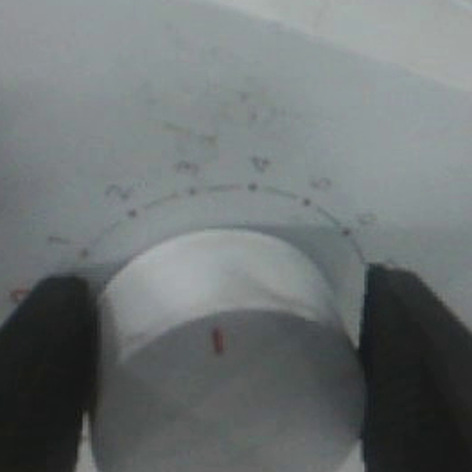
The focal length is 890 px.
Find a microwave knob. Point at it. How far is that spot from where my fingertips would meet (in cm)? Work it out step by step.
Where the fingertips would meet: at (220, 347), depth ≈ 12.0 cm
Microwave knob: at (219, 410), depth ≈ 11.3 cm
Forward = object depth - fingertip depth = 11.3 - 12.0 = -0.7 cm
Right of the fingertips ≈ 0.0 cm
Down from the fingertips ≈ 0.6 cm
Total distance = sqrt(forward^2 + right^2 + down^2) = sqrt((-0.7)^2 + 0.0^2 + 0.6^2) = 0.9 cm
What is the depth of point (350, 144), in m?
0.12
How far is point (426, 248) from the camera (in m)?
0.13
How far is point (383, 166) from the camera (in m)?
0.12
